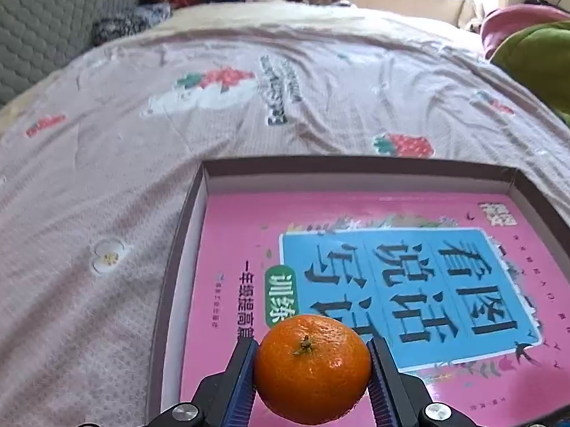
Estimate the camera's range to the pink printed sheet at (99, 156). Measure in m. 0.297 metres
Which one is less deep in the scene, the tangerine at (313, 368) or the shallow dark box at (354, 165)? the tangerine
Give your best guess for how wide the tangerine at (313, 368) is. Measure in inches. 1.4 inches
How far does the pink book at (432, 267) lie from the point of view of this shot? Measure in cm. 23.1 centimetres
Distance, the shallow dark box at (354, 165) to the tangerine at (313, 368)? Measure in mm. 216 millimetres
